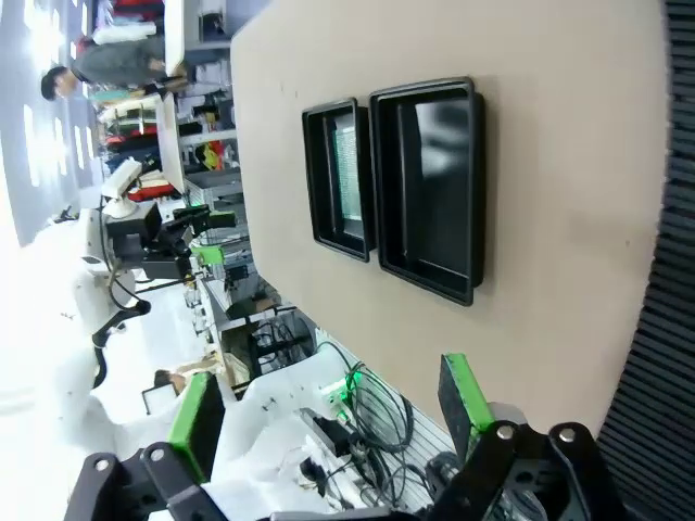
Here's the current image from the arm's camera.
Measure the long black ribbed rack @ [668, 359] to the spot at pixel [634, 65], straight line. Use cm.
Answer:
18.6
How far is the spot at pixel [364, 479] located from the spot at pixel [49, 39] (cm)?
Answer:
679.9
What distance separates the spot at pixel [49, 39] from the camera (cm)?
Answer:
390.6
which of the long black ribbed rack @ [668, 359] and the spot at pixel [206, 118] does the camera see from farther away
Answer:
spot at pixel [206, 118]
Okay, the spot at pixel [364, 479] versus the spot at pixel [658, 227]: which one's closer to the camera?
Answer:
spot at pixel [658, 227]
